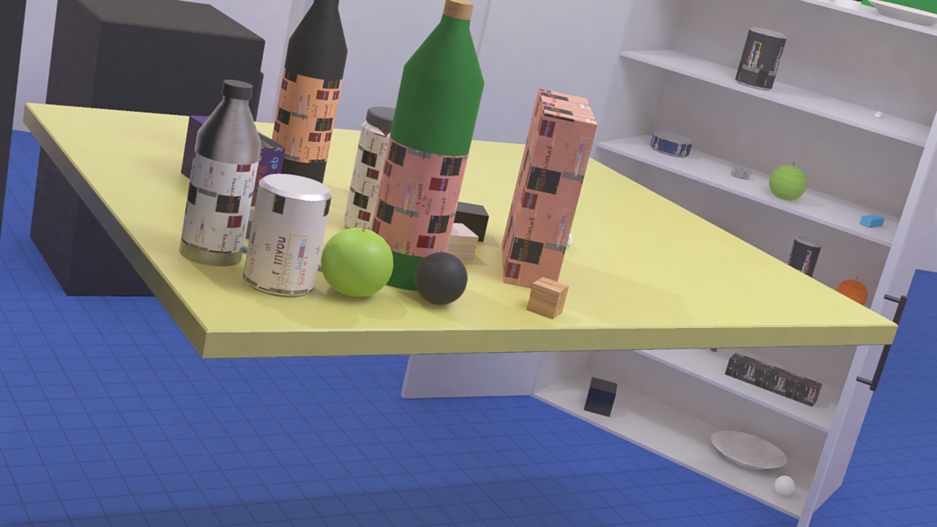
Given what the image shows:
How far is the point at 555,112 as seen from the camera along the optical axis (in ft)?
4.756

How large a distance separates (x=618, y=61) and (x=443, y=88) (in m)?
1.337

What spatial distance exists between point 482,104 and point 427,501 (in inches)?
30.25

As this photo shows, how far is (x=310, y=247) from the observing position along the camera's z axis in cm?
129.1

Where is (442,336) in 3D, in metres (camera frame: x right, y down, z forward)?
(-0.027, 0.075, 1.319)

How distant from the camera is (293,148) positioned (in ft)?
5.401

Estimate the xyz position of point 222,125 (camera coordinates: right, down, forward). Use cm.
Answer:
(-24.9, -14.0, 130.3)

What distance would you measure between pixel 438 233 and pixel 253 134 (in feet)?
0.737

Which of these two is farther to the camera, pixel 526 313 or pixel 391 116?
pixel 391 116

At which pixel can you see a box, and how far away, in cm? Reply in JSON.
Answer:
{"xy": [547, 188], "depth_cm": 146.0}

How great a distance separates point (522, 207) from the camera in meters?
1.467

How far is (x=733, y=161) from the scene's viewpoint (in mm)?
2768

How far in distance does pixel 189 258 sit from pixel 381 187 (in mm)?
217

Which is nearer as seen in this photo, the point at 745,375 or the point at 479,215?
the point at 479,215

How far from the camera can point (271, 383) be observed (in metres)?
2.609

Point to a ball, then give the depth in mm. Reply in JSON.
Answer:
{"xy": [441, 278], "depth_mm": 1346}

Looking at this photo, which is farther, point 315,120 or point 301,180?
point 315,120

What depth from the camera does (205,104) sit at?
2.789 m

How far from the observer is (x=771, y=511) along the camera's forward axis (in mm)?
2553
